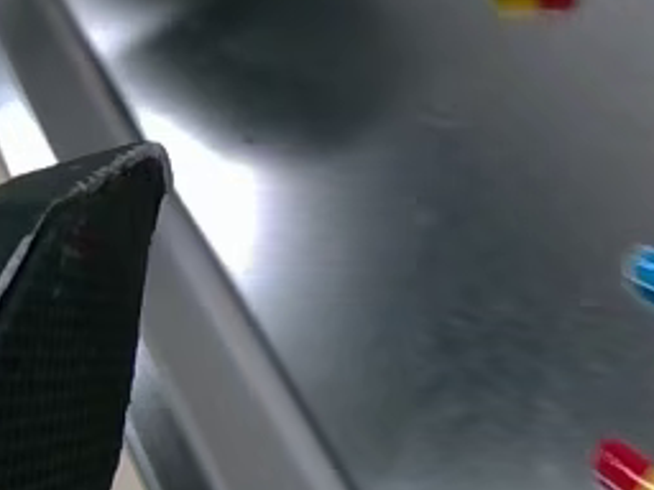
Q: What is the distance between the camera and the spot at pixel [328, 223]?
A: It's roughly 8.9 in from the lens.
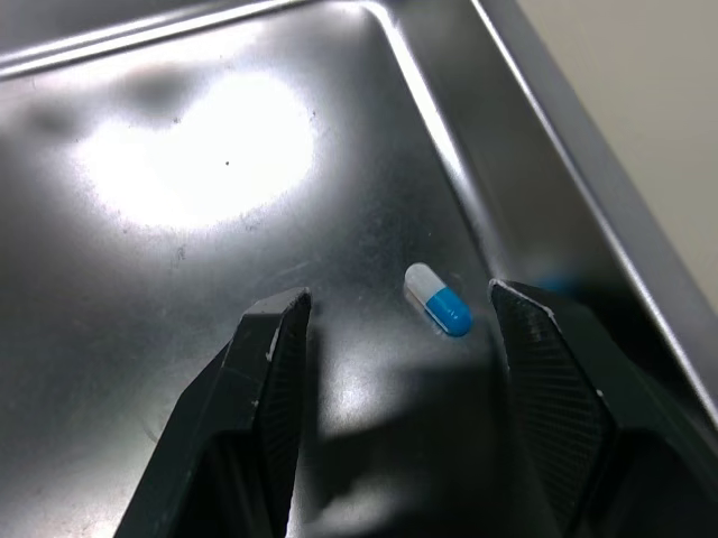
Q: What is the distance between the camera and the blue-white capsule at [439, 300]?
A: It's roughly 4.1 in from the lens.
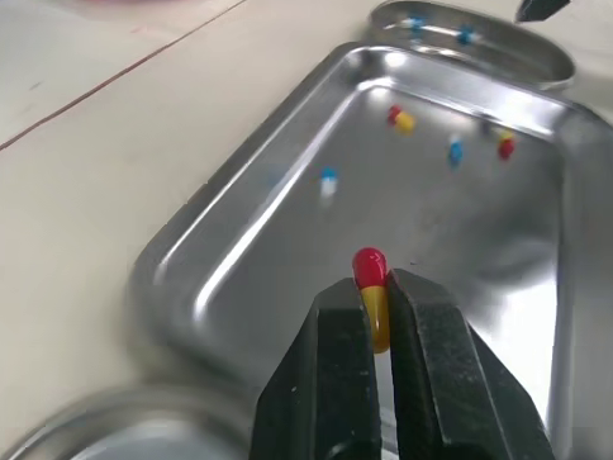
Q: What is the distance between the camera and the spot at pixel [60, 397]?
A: It's roughly 7.0 in from the lens.
